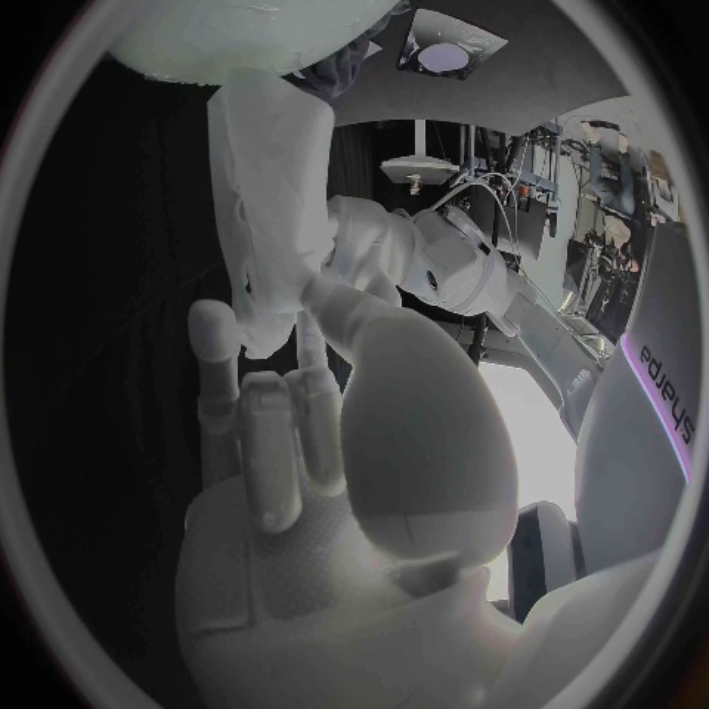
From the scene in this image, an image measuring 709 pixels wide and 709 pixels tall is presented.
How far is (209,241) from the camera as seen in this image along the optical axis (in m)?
0.450

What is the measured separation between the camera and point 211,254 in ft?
1.544

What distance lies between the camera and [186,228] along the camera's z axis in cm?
37.2

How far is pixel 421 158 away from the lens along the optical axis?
1.109 m

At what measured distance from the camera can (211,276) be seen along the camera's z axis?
0.487 meters
